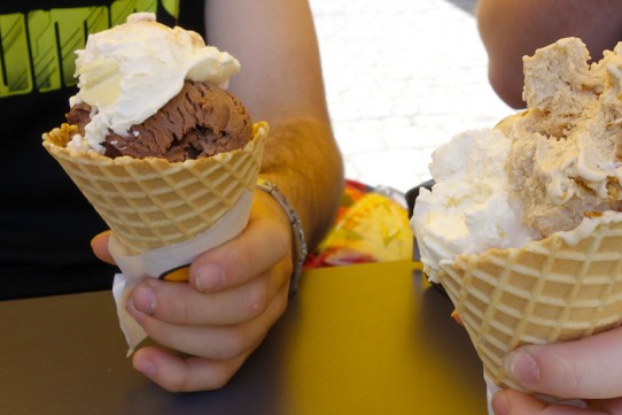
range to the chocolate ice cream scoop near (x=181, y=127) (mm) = 444
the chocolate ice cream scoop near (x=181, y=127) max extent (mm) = 73
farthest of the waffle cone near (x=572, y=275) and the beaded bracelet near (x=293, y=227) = beaded bracelet
